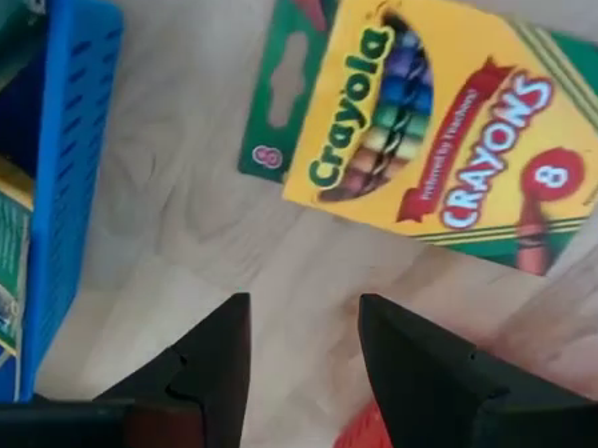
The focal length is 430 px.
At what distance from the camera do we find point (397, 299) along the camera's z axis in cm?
17.5

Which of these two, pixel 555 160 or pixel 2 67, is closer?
pixel 2 67

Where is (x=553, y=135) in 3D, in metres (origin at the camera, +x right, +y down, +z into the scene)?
(0.073, -0.026, 0.131)

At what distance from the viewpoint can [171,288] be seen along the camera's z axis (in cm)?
18.2

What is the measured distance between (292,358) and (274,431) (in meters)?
0.055

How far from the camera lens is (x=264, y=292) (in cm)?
17.9

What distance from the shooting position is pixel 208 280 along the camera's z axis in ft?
0.586

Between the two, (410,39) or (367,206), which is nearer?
(410,39)

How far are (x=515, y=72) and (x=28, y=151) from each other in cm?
15.6

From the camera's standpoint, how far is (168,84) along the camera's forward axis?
0.141 m

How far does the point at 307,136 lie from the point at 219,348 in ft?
0.263

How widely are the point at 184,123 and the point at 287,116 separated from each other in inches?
1.41

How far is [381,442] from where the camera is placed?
17.3cm

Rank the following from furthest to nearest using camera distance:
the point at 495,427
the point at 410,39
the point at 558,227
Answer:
1. the point at 558,227
2. the point at 410,39
3. the point at 495,427

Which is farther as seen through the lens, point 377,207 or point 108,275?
point 108,275

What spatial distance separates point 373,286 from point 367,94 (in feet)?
0.255

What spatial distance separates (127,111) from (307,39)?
0.216 ft

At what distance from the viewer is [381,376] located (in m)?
0.091

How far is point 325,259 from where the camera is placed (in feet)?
0.556

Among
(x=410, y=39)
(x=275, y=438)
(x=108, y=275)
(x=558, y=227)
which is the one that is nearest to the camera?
(x=410, y=39)

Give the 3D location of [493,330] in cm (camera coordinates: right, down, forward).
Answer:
(7.8, 4.3, 17.9)

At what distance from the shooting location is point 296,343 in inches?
7.54

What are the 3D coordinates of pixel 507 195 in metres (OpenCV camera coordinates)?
(0.065, -0.009, 0.140)
